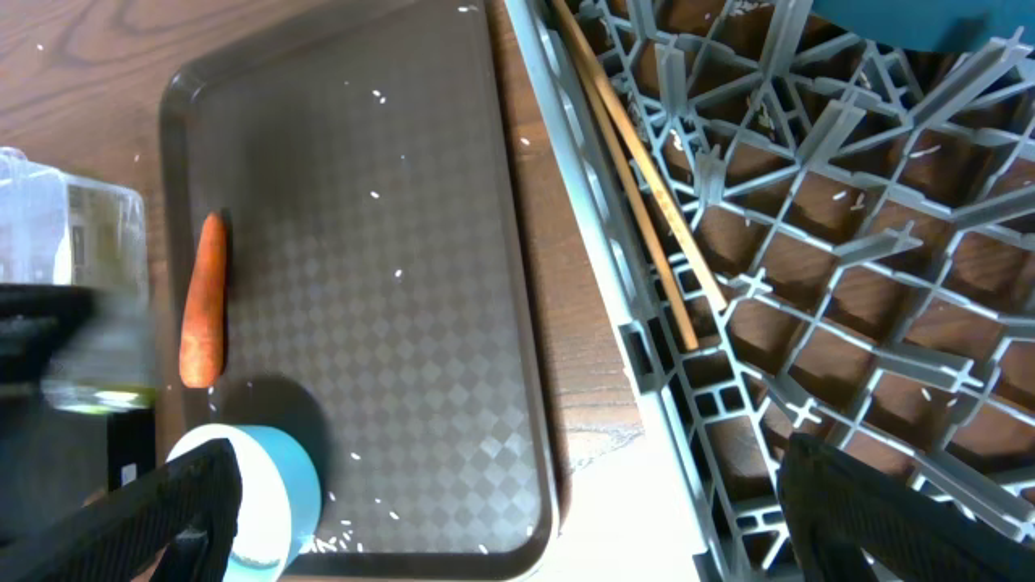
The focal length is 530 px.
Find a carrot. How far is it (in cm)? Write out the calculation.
Location: (206, 293)
Edge pixels: (200, 387), (207, 218)
Apparent size = √((207 - 200)² + (387 - 218)²) = 169 px
Physical size ≈ 13.2 cm
Distance from the camera = focal length × physical size / apparent size = 530 × 13.2 / 169 = 41.4 cm
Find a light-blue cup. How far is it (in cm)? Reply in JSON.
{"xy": [278, 516], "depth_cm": 33.8}
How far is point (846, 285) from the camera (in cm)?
27.5
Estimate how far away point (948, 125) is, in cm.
25.1
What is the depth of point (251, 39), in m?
0.419
